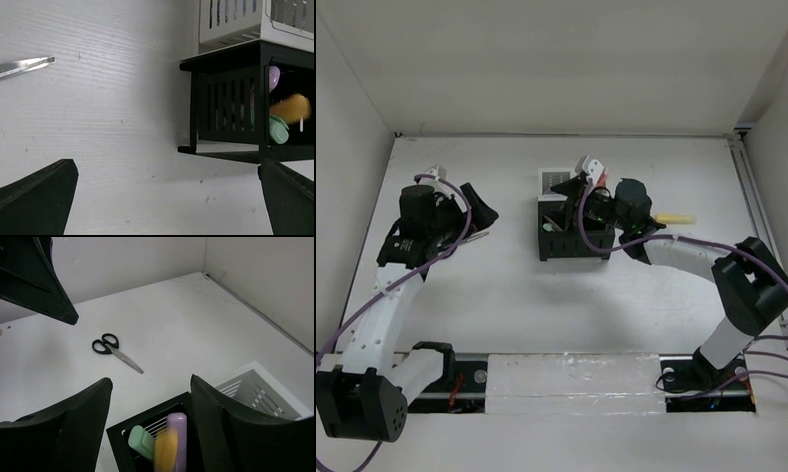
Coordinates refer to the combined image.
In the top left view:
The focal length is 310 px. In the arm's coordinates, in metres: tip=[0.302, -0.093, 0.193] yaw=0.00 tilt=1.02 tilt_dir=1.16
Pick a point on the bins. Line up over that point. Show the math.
Bins: at (272, 49)
Going straight down, the gripper lands at: (73, 150)
Error right in the image ≈ 0.141 m
Error up in the image ≈ 0.089 m
Image right, in the arm's axes = (cos(yaw), sin(yaw)) = (cos(0.00), sin(0.00)) = (1.000, 0.000)
Image up, in the arm's axes = (-sin(yaw), cos(yaw)) = (0.000, 1.000)
Move = error right × image right + error up × image up = 0.141 × (1.000, 0.000) + 0.089 × (0.000, 1.000) = (0.141, 0.089) m
New position = tip + move = (0.302, -0.093) + (0.141, 0.089) = (0.443, -0.004) m
Length of the move = √(0.141² + 0.089²) = 0.167 m
Already lined up (within 0.02 m)? 0.167 ≥ 0.02, so no
